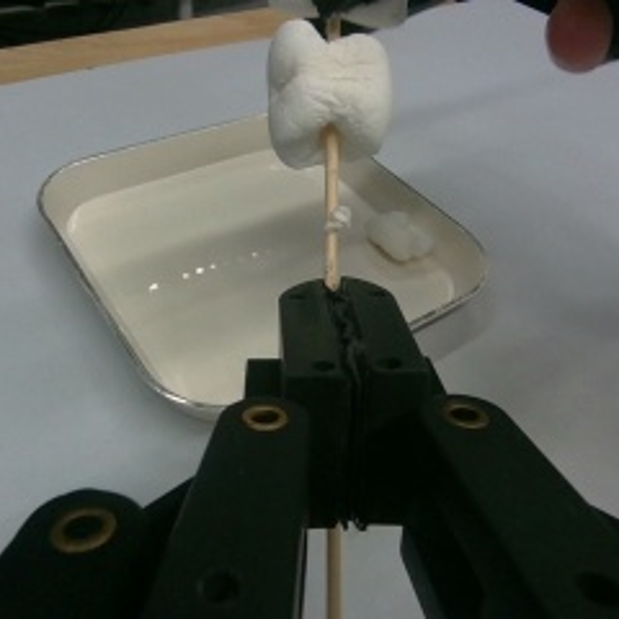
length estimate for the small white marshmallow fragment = 1.1 in
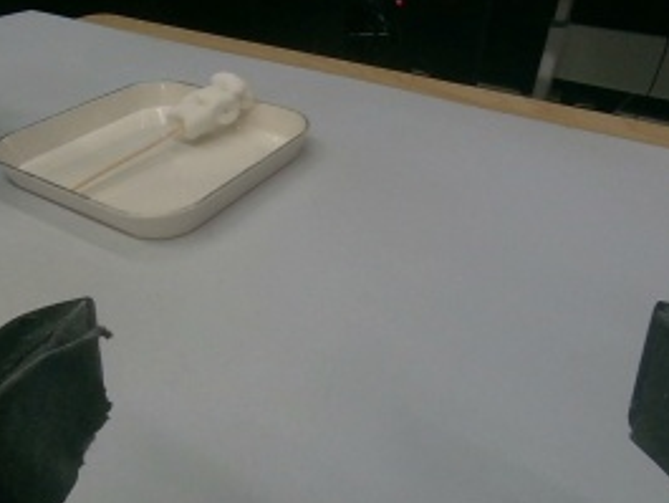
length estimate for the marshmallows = 2.3 in
